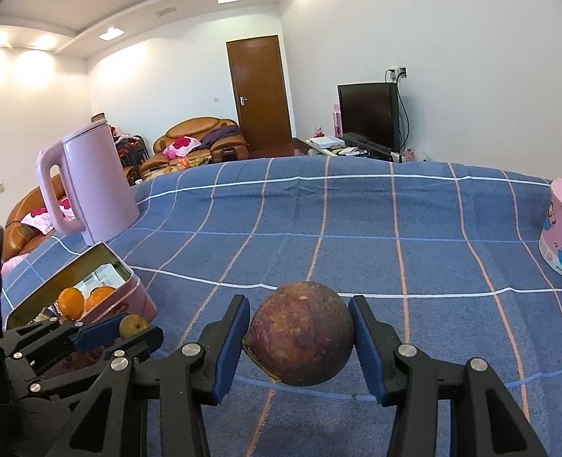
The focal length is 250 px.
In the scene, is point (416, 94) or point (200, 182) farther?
point (416, 94)

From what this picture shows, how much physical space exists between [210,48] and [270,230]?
4328 mm

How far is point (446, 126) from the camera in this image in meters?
1.041

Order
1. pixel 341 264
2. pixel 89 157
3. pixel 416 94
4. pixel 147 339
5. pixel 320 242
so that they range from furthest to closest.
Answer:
pixel 416 94 → pixel 89 157 → pixel 320 242 → pixel 341 264 → pixel 147 339

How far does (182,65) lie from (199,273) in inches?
171.40

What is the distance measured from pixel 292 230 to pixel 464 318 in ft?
0.703

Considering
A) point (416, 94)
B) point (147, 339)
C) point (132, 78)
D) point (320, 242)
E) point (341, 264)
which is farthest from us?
point (132, 78)

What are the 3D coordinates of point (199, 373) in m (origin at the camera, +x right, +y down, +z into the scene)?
(-0.026, 0.045, 0.067)

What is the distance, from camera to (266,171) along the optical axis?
1.203ft

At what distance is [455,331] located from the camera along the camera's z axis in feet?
0.473

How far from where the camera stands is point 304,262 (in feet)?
0.832

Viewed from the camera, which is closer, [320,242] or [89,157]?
[320,242]

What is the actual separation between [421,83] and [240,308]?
155.6 centimetres

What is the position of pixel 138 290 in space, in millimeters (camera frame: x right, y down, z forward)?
(-131, 55, 200)

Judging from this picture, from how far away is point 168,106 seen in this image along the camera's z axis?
3529 millimetres

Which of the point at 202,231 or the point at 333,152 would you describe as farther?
the point at 333,152

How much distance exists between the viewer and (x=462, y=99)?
865 mm

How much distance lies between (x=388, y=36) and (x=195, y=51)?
11.021 feet

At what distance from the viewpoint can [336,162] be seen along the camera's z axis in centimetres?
33.6

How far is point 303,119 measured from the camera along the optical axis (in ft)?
11.710

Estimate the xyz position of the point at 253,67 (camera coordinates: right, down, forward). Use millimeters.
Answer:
(-497, -2667, 3559)

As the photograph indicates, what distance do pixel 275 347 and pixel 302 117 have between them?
3934 millimetres

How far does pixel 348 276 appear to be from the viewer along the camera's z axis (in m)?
0.225
